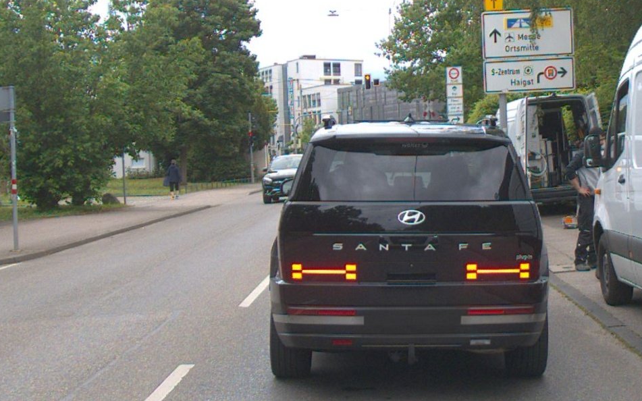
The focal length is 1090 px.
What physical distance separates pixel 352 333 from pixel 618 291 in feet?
15.2

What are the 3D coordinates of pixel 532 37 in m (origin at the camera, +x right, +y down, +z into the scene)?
(4.66, -3.41, 23.60)

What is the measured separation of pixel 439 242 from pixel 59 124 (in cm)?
2861

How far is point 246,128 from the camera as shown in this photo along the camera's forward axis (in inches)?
2479

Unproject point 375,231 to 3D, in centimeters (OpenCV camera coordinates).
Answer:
(33, 18, 664)

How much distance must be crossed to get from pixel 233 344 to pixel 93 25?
27483 mm

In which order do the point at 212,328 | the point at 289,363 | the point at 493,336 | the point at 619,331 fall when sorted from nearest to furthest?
the point at 493,336 → the point at 289,363 → the point at 619,331 → the point at 212,328

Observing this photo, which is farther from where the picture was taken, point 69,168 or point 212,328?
point 69,168

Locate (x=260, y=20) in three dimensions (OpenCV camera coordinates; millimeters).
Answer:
(-3345, -9558, 60874)

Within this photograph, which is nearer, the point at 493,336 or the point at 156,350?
the point at 493,336

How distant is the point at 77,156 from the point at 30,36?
3.76m

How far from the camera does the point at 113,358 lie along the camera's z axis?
28.0 ft

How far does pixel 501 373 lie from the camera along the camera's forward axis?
7287 mm

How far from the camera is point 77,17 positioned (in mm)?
34835

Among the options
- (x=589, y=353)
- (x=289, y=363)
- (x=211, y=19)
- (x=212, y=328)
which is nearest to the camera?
(x=289, y=363)

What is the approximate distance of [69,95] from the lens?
119 ft

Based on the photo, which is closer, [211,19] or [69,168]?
[69,168]

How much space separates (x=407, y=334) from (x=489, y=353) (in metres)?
0.59

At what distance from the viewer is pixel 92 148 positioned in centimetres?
3400

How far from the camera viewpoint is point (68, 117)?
33.9 m

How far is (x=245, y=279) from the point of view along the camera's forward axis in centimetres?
1369

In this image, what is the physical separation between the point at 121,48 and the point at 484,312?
3165 centimetres

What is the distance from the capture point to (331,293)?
675cm
